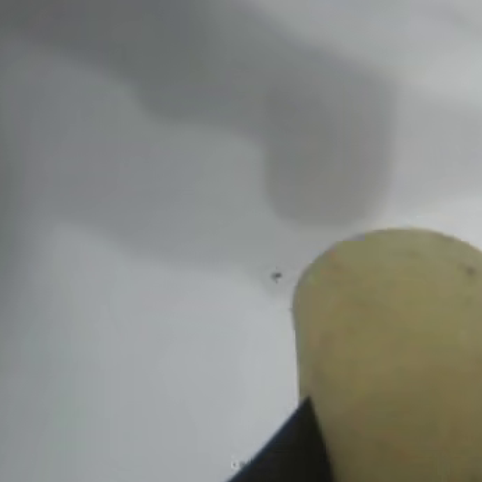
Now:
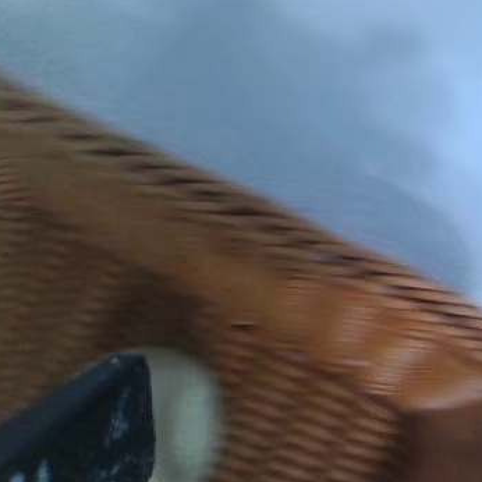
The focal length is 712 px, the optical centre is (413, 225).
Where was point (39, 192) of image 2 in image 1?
out of view
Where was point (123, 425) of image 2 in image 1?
on the gripper
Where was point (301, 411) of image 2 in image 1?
out of view
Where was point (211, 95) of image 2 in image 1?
out of view
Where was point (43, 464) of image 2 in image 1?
on the gripper
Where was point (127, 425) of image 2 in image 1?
on the gripper
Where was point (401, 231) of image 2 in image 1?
out of view
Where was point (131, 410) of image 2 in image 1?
on the gripper
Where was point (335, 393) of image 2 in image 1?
out of view
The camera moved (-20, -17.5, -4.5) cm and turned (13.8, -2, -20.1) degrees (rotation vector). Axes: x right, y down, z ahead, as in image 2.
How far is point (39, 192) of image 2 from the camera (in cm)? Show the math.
Match in image 1: out of view, so can't triangulate
Depth by eye ≈ 27.4 cm
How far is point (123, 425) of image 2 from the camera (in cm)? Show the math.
Match in image 1: it moves with the camera, so can't triangulate
Depth by eye ≈ 10.8 cm
